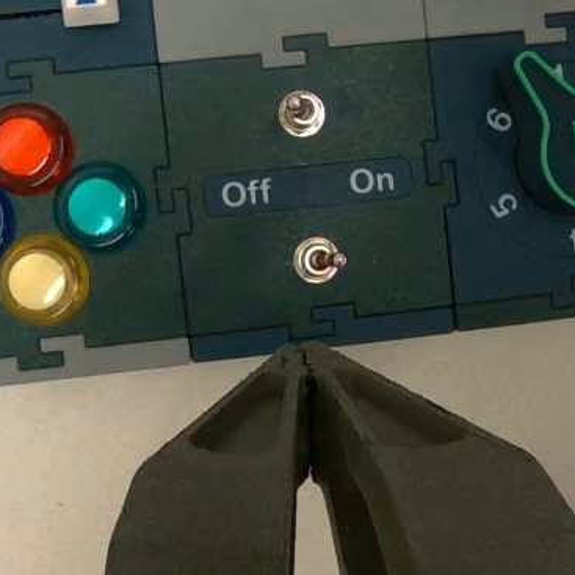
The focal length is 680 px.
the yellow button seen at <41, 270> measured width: 0.032 meters
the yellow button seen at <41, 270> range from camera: 0.238 meters
